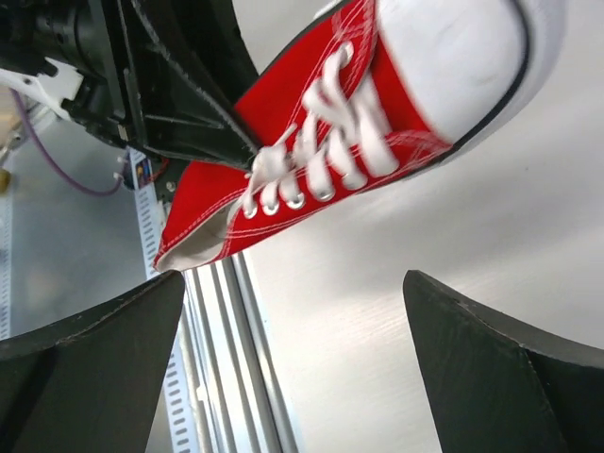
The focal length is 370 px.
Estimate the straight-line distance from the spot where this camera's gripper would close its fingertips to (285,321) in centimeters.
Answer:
27.0

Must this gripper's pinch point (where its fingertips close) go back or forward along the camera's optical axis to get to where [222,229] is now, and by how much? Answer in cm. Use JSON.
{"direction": "forward", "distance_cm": 8.5}

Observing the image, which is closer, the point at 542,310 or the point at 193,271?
the point at 542,310

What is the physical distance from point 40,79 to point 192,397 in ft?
1.31

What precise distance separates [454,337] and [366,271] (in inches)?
10.82

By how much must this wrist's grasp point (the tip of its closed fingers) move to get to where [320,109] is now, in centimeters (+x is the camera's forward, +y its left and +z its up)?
(1.4, -1.2, 7.3)

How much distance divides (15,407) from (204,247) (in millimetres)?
180

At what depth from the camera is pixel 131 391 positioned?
0.336ft

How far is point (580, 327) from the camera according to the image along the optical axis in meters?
0.28

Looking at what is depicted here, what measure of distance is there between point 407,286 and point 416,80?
0.08 meters

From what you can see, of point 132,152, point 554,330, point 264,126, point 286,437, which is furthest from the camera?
point 132,152

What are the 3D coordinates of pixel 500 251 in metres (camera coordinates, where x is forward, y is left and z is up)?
(0.324, -0.175, -0.019)

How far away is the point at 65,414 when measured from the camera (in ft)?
0.24

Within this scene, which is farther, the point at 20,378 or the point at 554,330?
the point at 554,330

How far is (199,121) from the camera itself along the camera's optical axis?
0.713 ft

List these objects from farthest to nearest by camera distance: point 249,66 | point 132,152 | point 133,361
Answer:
1. point 132,152
2. point 249,66
3. point 133,361

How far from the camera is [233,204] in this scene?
230mm

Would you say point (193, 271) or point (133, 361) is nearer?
point (133, 361)

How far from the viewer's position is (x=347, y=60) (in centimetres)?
15.6

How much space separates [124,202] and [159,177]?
0.269ft

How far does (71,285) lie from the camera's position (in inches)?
23.41

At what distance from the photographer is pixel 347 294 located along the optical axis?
38.0 centimetres

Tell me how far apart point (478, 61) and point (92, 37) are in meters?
0.21

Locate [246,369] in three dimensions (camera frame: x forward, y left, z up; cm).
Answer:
(41.3, 6.2, -15.7)

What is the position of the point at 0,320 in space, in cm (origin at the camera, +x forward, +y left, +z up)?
(65.7, 54.2, -16.3)

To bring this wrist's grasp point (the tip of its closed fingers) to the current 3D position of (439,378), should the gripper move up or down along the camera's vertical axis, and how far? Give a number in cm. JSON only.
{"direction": "down", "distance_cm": 2.6}

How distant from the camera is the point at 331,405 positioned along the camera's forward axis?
36.0 cm
